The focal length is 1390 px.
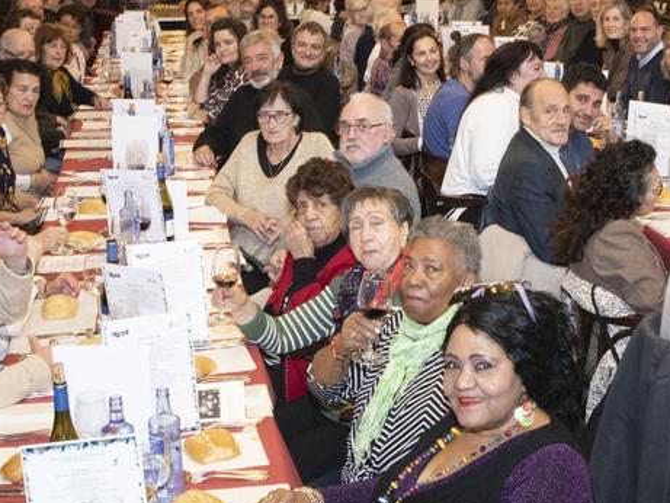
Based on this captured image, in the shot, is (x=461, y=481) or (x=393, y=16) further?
(x=393, y=16)

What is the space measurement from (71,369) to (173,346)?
10.2 inches

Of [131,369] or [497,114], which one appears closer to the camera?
[131,369]

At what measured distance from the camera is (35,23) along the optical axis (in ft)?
33.4

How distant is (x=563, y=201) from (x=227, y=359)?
185 centimetres

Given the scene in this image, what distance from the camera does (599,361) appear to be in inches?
196

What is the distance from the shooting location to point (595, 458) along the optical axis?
435 cm

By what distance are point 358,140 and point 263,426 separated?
2.12 meters

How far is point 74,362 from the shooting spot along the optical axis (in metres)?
3.23

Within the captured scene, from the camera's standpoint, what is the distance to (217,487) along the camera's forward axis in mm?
3307

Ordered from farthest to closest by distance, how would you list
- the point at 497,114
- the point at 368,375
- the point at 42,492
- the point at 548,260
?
1. the point at 497,114
2. the point at 548,260
3. the point at 368,375
4. the point at 42,492

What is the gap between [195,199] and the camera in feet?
21.2

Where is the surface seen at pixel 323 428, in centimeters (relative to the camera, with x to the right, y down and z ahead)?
(-4, 57, 452)

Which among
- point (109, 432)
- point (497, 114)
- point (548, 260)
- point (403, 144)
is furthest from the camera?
point (403, 144)

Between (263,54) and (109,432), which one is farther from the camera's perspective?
(263,54)

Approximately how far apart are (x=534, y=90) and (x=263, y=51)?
184cm

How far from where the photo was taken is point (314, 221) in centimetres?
469

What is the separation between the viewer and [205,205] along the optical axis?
628 cm

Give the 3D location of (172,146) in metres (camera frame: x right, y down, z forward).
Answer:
(-0.84, -0.55, 7.23)

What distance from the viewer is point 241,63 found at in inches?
315

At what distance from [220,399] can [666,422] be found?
4.27ft

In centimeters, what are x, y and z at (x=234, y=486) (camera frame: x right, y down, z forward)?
(-23, 55, 331)

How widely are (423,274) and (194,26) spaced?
879 cm
